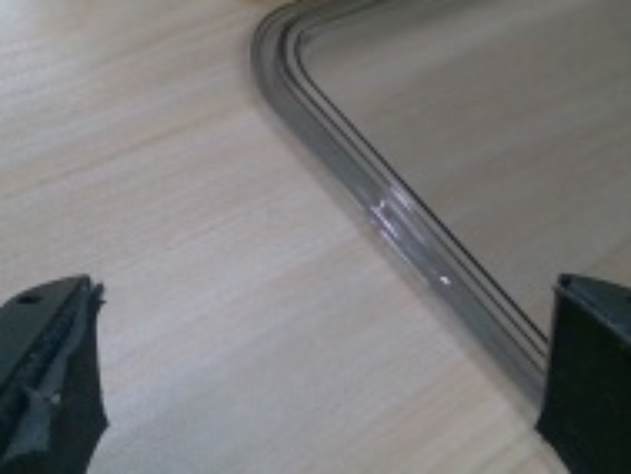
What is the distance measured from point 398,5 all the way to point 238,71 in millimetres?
68

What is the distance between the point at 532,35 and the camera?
0.25 meters

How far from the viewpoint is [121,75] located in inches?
7.30

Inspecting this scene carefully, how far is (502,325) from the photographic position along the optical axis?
0.18 meters

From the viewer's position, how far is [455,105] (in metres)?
0.22

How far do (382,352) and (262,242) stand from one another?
3.8 centimetres

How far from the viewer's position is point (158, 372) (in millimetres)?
145

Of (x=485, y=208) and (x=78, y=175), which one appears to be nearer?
(x=78, y=175)

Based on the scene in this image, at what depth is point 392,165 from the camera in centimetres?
19.8

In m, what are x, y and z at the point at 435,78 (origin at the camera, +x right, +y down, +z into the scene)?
(0.035, -0.047, 0.224)

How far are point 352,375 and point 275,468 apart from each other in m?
0.03

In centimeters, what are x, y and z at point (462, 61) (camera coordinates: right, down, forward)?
(4.5, -5.4, 23.3)

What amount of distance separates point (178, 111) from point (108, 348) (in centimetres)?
6.9

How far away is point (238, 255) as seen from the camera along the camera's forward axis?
0.17m

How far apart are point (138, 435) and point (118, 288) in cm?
3.3

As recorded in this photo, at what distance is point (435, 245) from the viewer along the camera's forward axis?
0.19 meters

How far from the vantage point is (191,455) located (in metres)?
0.14

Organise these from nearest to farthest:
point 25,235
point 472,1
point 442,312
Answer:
point 25,235 < point 442,312 < point 472,1

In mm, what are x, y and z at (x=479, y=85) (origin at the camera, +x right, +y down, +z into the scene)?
(49, -46, 229)

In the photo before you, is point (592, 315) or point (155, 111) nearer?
point (592, 315)

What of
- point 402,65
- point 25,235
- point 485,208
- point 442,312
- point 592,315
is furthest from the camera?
point 402,65

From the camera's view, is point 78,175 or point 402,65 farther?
point 402,65

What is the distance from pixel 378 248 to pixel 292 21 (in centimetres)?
7.8
